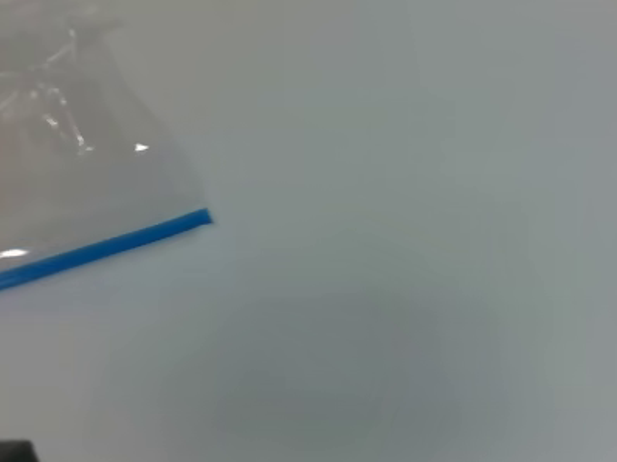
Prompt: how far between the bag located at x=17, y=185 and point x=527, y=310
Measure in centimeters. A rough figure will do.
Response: 29cm or so.

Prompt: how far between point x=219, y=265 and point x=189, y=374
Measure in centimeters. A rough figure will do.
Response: 7cm or so.

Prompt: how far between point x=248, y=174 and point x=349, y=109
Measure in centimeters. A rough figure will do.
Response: 9cm or so.

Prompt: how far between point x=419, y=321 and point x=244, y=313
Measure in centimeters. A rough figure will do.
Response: 9cm or so.

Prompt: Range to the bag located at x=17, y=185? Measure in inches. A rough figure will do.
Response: The camera is 21in from the bag located at x=17, y=185.

